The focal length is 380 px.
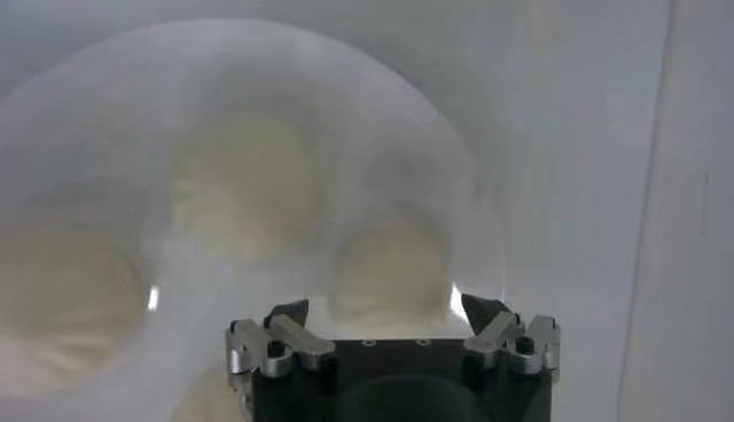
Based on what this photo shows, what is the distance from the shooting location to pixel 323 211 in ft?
0.757

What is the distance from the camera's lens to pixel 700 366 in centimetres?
30.2

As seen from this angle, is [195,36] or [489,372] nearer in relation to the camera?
[489,372]

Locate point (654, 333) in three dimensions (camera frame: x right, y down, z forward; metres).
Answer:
(0.232, 0.094, 0.304)

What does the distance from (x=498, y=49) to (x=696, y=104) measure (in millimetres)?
168

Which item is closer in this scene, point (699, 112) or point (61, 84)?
point (61, 84)

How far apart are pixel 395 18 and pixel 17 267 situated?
248 millimetres

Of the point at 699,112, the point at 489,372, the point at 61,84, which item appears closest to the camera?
the point at 489,372

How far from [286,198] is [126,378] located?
0.435ft

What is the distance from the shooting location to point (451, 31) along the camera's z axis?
0.827ft

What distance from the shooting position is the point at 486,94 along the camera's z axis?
0.263m

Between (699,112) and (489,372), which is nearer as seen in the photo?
(489,372)

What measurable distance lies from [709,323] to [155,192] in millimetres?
408

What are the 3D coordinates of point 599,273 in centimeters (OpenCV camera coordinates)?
(18.6, 4.5, 30.5)

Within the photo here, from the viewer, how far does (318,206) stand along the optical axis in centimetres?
23.0

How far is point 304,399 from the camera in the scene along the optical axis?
13.2 cm

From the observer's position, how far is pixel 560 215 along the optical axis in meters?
0.288

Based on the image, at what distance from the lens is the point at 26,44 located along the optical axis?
7.38 inches

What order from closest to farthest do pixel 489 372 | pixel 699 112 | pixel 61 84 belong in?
pixel 489 372
pixel 61 84
pixel 699 112

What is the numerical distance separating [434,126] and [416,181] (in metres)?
0.035

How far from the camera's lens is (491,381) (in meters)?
0.143

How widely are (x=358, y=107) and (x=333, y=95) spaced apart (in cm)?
1.6

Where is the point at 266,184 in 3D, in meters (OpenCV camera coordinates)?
(-0.060, -0.020, 0.219)
